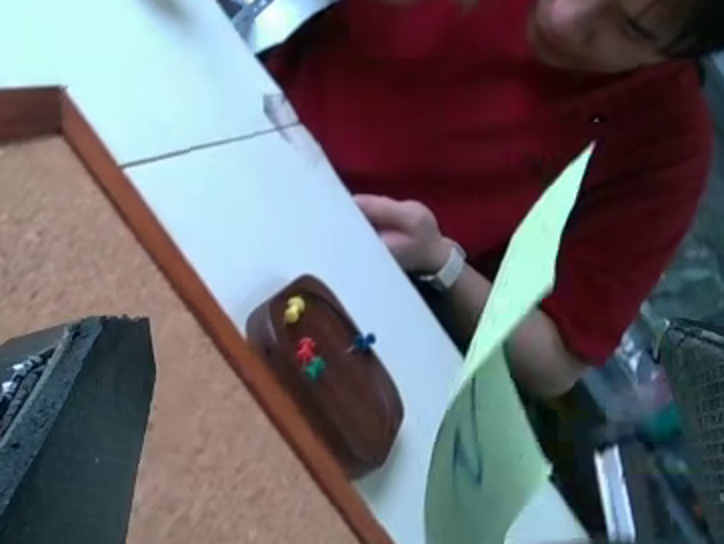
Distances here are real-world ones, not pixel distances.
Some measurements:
Operator: Say how far point (x=695, y=441) is from point (x=253, y=329).
Robot: The distance is about 0.234 metres.
Operator: Kindly provide the distance between point (x=423, y=95) and point (x=471, y=291).
Robot: I get 0.213 metres.
Operator: Range to point (x=51, y=407)?
Robot: Depth: 0.068 metres.
Operator: Distance of point (x=471, y=291) from the lens?
Robot: Roughly 0.786 metres.
